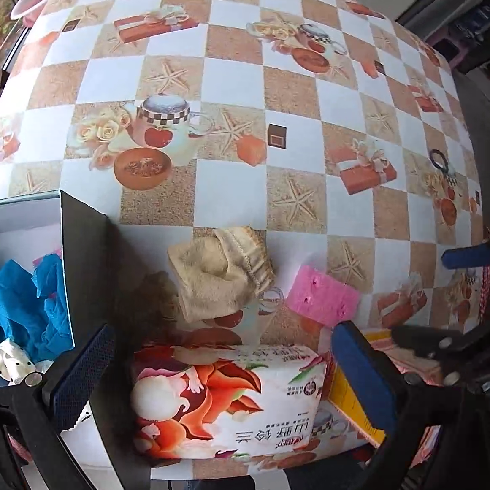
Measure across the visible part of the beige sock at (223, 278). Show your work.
Real span ≈ 5.9 cm
Opposite edges: (210, 236), (234, 312)
Span in the image = √((234 − 210)² + (312 − 236)²) = 80 px
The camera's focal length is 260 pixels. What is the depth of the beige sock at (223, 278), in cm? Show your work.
Depth = focal length × real span / span in the image = 260 × 5.9 / 80 = 19.2 cm
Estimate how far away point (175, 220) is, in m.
0.220
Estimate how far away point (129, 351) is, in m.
0.212
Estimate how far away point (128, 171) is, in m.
0.214
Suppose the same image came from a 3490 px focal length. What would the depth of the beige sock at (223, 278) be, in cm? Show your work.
Depth = focal length × real span / span in the image = 3490 × 5.9 / 80 = 257.4 cm
